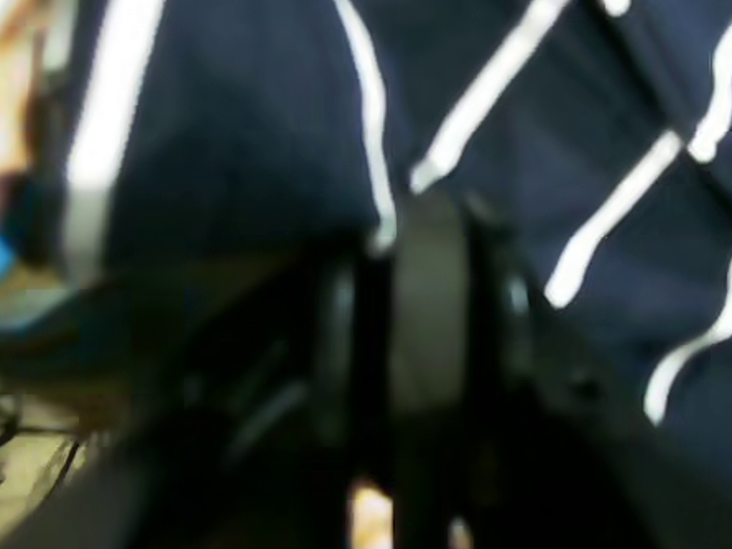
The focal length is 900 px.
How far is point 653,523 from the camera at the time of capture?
0.067 meters

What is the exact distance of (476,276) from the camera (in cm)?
10.0

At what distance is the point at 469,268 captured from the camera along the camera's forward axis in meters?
0.100

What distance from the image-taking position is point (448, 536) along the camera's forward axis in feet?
0.330
